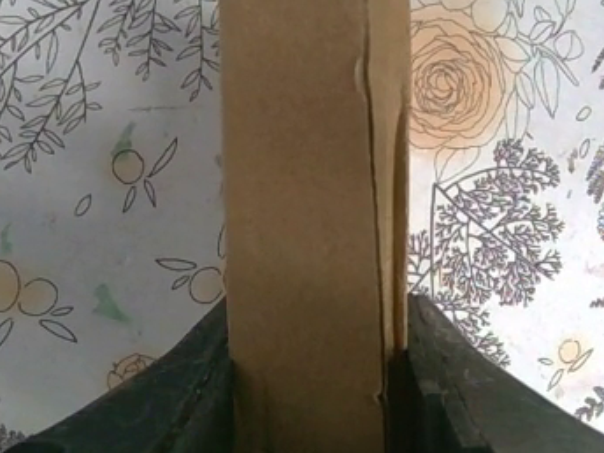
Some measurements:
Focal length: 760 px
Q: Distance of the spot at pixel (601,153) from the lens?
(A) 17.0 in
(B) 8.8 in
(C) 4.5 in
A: B
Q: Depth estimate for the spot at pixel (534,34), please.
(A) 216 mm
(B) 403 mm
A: A
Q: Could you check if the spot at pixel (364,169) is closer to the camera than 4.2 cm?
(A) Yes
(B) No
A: B
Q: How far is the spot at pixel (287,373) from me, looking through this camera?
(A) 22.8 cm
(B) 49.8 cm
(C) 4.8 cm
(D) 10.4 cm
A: D
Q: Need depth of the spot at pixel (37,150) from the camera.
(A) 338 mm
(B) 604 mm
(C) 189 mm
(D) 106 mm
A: C
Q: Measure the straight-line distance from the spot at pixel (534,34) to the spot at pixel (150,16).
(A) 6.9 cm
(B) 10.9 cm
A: B
